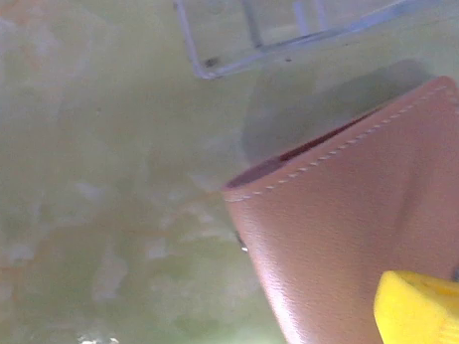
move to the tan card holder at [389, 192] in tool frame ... right: 5.4 centimeters, up: 1.2 centimeters and forward: 1.5 centimeters
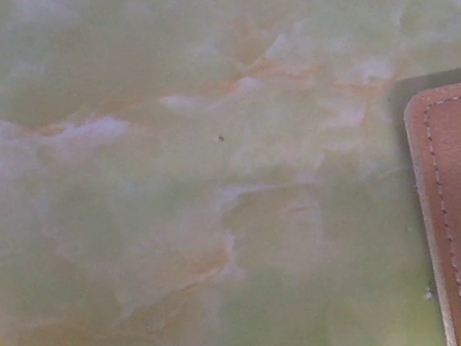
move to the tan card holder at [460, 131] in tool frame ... right: 4.6 centimeters, up: 3.1 centimeters and forward: 1.6 centimeters
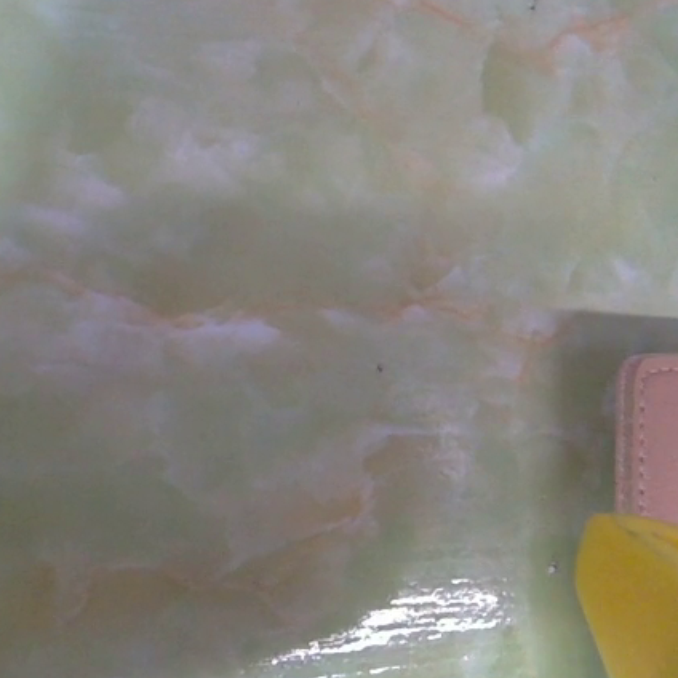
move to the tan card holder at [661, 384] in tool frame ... right: 7.6 centimeters, up: 0.1 centimeters and forward: 3.0 centimeters
